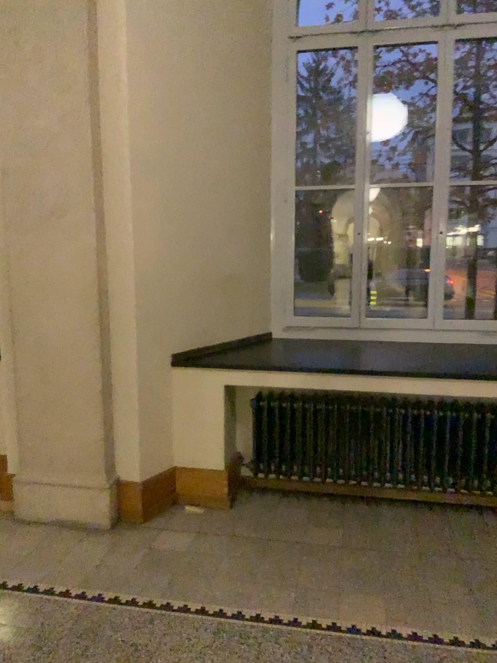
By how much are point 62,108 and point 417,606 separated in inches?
117

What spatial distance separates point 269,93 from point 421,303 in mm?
1891

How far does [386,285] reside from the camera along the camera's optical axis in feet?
13.4

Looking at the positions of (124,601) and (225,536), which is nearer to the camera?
(124,601)

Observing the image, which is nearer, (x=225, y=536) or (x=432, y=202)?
(x=225, y=536)

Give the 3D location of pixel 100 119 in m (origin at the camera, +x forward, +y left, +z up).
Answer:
(2.96, 0.79, 1.10)

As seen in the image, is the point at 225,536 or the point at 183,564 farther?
the point at 225,536

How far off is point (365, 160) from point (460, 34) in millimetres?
992

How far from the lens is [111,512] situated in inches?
124

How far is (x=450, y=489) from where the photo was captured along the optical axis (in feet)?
10.7

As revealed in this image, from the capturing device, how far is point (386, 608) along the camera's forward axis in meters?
2.40

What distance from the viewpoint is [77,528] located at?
10.3 ft

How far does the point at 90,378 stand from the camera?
3.09m

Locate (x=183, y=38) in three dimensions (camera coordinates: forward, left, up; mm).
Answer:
(3330, 384, 1720)

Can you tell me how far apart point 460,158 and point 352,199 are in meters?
0.78

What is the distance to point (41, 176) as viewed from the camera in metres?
2.98

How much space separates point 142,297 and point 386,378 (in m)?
1.46

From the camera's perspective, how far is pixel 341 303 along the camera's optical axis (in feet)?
13.6

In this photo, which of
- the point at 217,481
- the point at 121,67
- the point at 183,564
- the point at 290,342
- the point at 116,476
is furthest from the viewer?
the point at 290,342

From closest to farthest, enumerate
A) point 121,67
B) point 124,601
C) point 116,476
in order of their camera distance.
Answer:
point 124,601 → point 121,67 → point 116,476

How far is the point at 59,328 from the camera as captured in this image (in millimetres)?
3080

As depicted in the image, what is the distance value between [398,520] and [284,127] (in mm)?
2768

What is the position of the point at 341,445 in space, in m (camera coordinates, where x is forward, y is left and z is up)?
(3.48, -0.59, -0.76)
